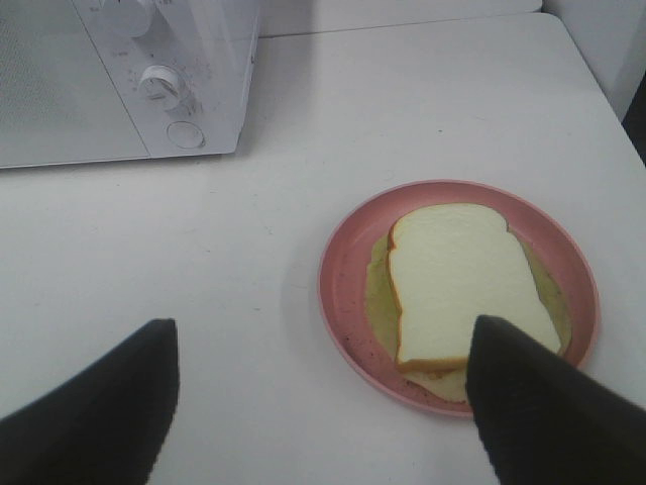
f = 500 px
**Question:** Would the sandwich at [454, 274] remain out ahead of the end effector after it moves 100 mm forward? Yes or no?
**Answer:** yes

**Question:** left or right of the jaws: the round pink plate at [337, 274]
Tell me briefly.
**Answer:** That's right.

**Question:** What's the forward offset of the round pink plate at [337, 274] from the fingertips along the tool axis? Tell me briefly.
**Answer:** 288 mm or so.

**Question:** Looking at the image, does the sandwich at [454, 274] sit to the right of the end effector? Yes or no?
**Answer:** yes

